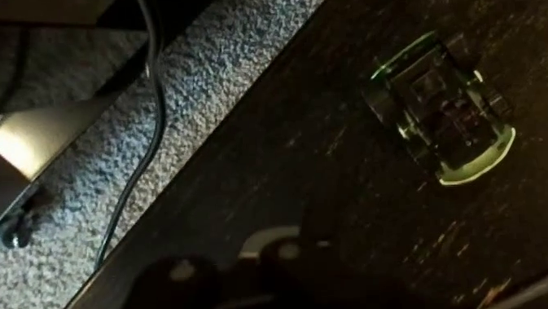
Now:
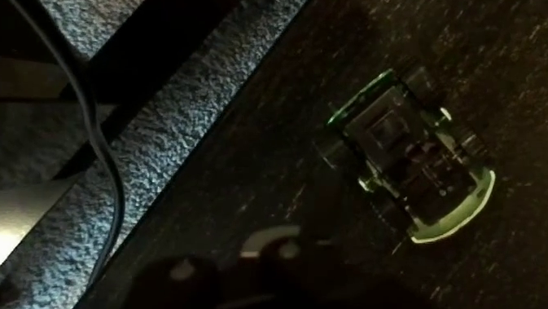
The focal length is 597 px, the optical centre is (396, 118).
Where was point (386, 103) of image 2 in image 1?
[427, 62]
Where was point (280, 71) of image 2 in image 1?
[331, 24]
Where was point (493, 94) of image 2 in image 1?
[518, 58]
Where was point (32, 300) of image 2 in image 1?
[64, 205]
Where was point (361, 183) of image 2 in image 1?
[400, 130]
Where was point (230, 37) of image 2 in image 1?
out of view
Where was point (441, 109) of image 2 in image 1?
[474, 72]
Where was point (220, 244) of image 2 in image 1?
[268, 174]
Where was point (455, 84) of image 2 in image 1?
[485, 47]
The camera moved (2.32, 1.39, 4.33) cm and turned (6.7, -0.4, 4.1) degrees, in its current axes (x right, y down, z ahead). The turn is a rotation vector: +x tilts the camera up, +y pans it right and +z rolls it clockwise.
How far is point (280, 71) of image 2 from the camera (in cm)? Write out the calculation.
Same point in image 1: (331, 24)
Lens distortion: small
With the camera's turn undone = (331, 24) rotated by (-6.7, 0.4, -4.1) degrees = (332, 99)
Disparity in x = 332 - 280 = 52 px
Pixels from centre = 332 - 396 = -64 px
Depth = (focal length * move right - pixels from centre * move ahead) / disparity = (597 * 2.32 - (-64) * 4.33) / 52 = (1385.04 - (-277.12)) / 52 = 1662.16 / 52 = 32.0 cm
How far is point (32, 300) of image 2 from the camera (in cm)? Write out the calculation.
Same point in image 1: (64, 205)
Lens distortion: small
With the camera's turn undone = (64, 205) rotated by (-6.7, 0.4, -4.1) degrees = (70, 302)
Disparity in x = 70 - 32 = 38 px
Pixels from centre = 70 - 396 = -326 px
Depth = (focal length * move right - pixels from centre * move ahead) / disparity = (597 * 2.32 - (-326) * 4.33) / 38 = (1385.04 - (-1411.58)) / 38 = 2796.62 / 38 = 73.6 cm
